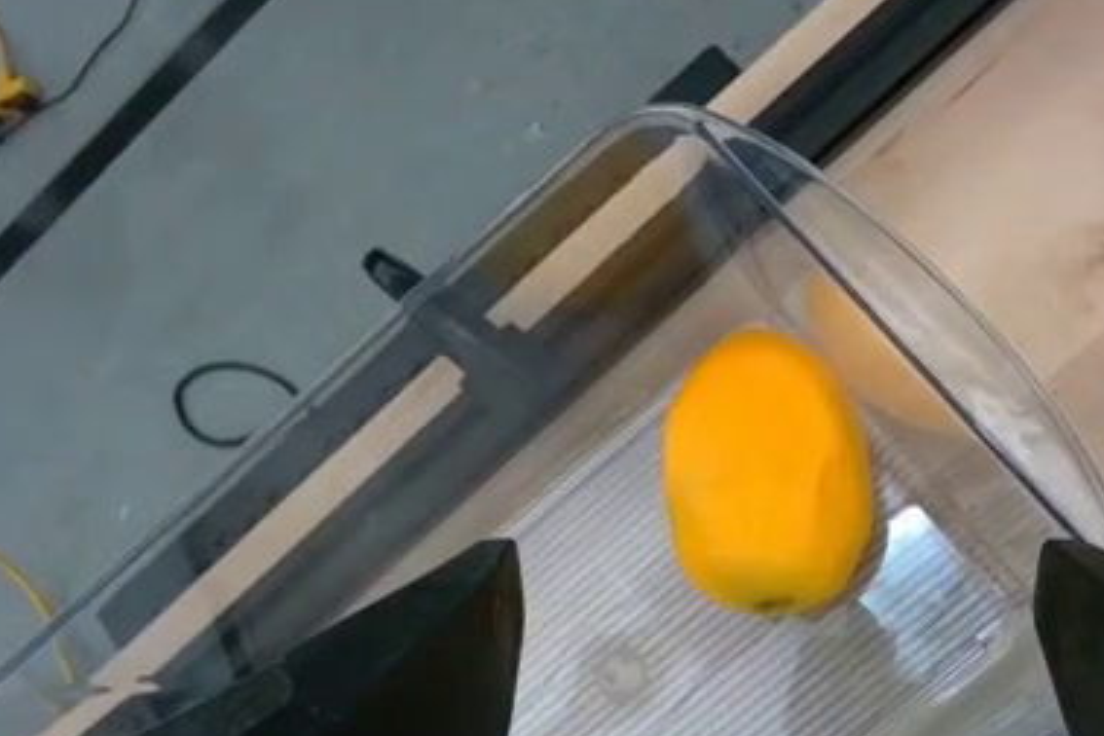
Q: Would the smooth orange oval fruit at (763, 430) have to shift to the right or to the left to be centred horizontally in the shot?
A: left
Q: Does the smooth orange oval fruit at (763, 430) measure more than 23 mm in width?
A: yep
